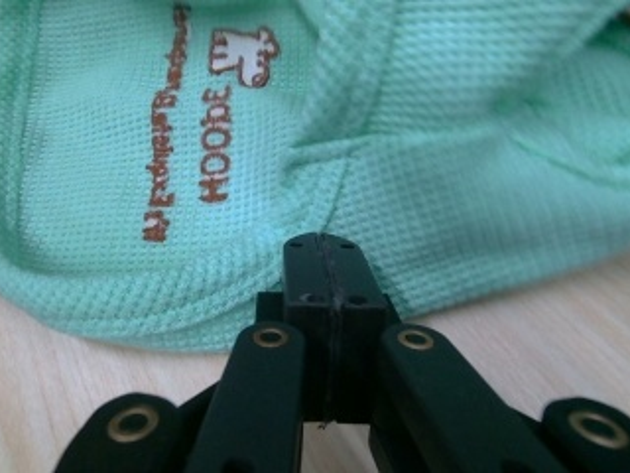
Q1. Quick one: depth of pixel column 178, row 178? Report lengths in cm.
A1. 11.3 cm

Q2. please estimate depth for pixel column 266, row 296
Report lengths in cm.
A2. 8.5 cm

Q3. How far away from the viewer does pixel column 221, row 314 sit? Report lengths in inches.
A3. 3.7 in

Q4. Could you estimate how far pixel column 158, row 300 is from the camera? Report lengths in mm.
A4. 92 mm

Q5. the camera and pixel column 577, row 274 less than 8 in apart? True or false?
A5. true

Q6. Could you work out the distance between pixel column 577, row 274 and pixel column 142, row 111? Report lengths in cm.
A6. 12.3 cm

